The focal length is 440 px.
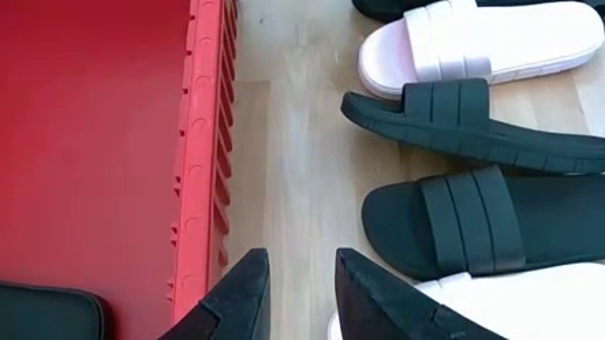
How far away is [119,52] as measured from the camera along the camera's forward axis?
539 mm

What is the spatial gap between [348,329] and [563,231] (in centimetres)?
37.7

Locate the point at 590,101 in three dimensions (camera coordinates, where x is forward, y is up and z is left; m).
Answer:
(0.485, 0.070, -0.296)

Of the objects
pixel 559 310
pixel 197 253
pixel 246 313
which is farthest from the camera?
pixel 559 310

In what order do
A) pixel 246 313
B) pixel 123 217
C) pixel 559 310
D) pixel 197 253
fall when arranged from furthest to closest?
pixel 123 217, pixel 559 310, pixel 197 253, pixel 246 313

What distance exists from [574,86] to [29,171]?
1.962ft

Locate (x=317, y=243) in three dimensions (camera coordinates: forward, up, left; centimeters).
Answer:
(43.4, -7.3, -1.4)

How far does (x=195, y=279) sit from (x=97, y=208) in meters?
0.275

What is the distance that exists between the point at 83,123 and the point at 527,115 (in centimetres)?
48.7

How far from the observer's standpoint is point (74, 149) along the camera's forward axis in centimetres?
47.8

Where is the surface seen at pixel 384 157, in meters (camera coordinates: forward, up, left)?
(0.471, 0.012, -0.084)

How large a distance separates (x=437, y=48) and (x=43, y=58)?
0.471 metres

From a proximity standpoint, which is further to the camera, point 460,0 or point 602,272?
point 460,0

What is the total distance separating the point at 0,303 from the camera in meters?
0.376

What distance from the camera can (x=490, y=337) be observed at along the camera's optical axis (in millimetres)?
65

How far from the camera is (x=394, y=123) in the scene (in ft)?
1.288

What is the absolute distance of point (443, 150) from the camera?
39.2cm

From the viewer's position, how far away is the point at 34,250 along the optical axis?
0.426 meters

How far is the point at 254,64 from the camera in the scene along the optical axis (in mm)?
534

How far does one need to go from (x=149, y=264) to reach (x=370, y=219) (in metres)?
0.219

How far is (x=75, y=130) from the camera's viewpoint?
0.490 m

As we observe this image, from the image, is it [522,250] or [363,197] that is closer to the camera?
[522,250]

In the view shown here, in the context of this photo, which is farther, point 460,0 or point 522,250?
point 460,0
